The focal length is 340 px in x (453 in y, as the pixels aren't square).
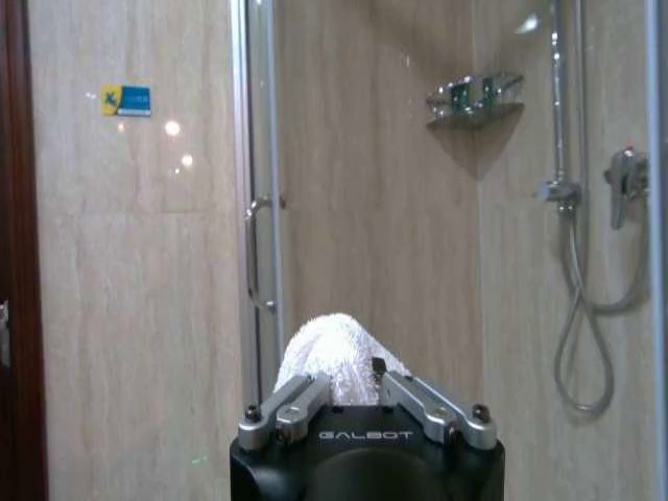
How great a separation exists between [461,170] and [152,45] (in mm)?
1058

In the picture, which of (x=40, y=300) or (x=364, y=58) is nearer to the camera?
(x=40, y=300)

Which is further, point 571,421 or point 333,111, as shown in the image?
point 333,111

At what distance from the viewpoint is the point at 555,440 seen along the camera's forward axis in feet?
3.167

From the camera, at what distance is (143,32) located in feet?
3.155

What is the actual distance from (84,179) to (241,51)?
51.5cm

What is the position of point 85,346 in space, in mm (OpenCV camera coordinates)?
(-685, 184, 912)

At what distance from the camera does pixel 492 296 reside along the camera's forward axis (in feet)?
3.936

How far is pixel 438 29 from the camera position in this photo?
124.0 centimetres

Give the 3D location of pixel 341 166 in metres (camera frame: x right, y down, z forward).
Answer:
(0.017, -0.223, 1.126)

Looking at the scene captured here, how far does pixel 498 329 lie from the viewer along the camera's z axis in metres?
1.173

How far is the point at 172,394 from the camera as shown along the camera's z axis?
0.971 m

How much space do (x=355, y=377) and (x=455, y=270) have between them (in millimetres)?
1139

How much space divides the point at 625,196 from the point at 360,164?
0.710 metres

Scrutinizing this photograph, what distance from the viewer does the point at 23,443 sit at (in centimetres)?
85.8

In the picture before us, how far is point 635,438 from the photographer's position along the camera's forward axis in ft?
2.566

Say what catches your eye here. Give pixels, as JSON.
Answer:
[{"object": "towel", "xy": [327, 354]}]
